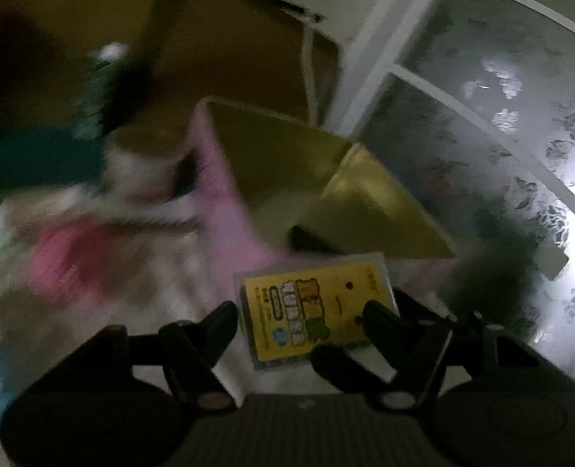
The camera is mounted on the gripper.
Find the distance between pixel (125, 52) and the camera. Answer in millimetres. Approx. 320 mm
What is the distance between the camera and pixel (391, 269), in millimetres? Approx. 277 mm
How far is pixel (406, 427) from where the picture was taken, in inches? Approx. 1.9 in
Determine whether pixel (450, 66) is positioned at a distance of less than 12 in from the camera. No
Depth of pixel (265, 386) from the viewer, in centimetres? Approx. 20.4 cm
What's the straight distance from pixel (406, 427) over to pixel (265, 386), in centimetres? Approx. 17.5 cm
